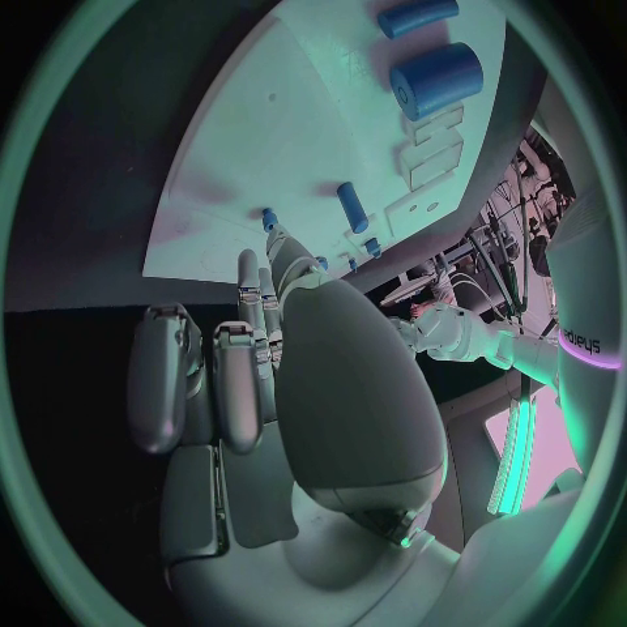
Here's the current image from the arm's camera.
Give me the range from the camera to the small peg @ <271, 220>. It may not be in the frame, in which case answer 'None'.
14.1 cm.
